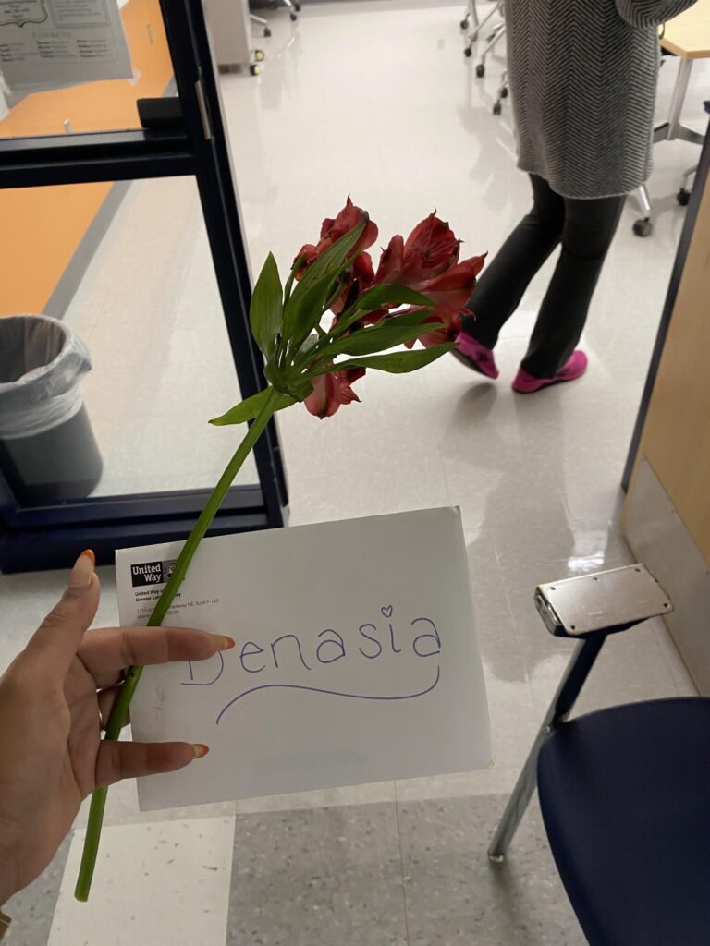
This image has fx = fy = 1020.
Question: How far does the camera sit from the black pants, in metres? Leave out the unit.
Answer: 2.51

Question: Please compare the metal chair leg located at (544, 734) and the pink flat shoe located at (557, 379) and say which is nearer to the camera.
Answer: metal chair leg

